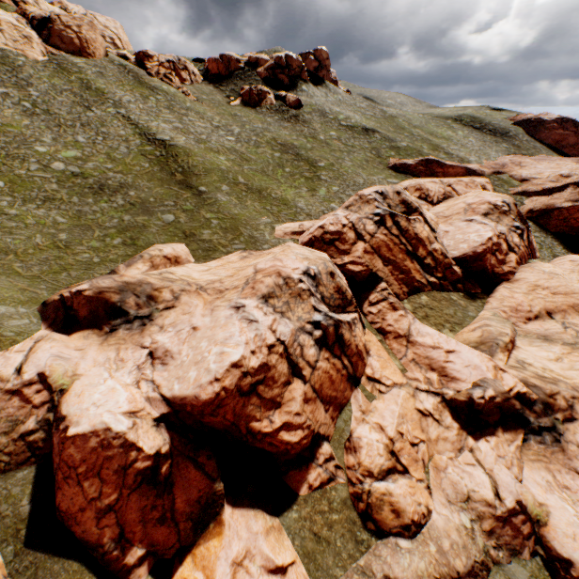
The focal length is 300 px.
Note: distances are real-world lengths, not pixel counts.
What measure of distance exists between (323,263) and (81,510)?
18656mm

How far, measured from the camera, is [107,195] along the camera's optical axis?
1232 inches

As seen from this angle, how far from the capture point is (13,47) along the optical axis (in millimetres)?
44443

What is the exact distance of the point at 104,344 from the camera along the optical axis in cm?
1881

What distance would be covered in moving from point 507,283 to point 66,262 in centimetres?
4161

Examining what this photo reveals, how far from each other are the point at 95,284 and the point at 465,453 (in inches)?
1031

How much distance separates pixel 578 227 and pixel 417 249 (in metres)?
30.8

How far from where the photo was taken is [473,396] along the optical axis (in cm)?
2004

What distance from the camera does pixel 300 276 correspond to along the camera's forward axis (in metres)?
20.2

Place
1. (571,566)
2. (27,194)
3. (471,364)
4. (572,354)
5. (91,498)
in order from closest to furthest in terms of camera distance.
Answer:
(91,498) < (571,566) < (471,364) < (572,354) < (27,194)

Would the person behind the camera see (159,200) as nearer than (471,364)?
No

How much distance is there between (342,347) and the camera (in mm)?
20048

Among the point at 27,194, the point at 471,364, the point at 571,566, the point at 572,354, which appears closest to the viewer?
the point at 571,566

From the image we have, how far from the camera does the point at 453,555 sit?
14.8 meters

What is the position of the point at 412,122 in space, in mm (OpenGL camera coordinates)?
(29238, 39699, -71178)

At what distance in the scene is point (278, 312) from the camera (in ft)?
61.2

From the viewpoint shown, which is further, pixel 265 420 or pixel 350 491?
pixel 350 491

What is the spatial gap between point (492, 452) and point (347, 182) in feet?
122

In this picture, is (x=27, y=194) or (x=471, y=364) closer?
(x=471, y=364)

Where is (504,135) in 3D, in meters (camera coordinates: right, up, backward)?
(50.26, 35.93, -69.65)

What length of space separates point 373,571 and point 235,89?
76.0 meters

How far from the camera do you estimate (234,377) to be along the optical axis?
14709mm

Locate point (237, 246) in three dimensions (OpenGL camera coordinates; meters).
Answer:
(-5.20, 4.29, -30.21)
